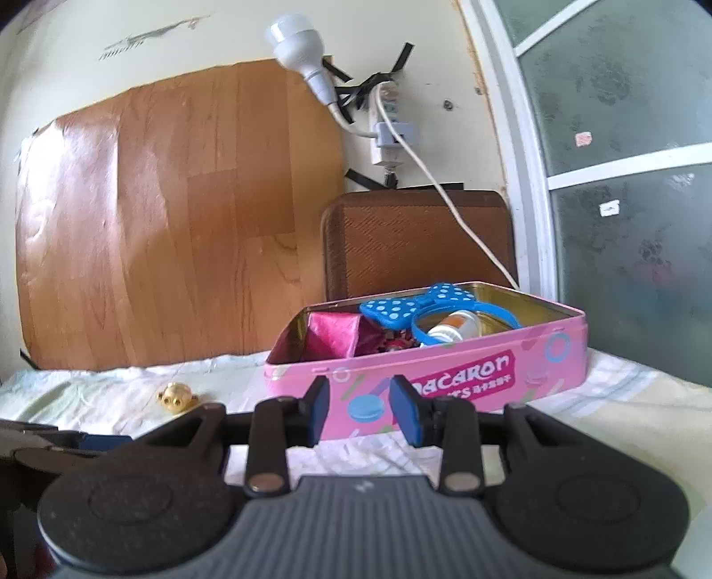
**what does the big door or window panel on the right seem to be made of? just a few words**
frosted glass with a white frame

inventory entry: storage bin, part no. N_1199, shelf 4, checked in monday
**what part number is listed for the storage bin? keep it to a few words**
part no. N_1199

**Point (458, 430) is how far from the camera? Answer in inches.**
3.1 inches.

**depth check: the brown woven board at (418, 241) beyond the spot at (452, 320)? Write 1 for yes and 0 for no.**
1

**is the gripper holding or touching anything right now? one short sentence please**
no, the gripper doesn't seem to be holding anything.

**How do point (414, 332) and point (332, 80) compare, which is closer to the camera?**
Point (414, 332).

**I need to know which of point (238, 548) and point (386, 324) is farther from the camera.**
Point (386, 324).

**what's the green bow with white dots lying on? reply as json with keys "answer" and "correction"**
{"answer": "the open pink tin", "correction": "the bow is blue with white dots, not green"}

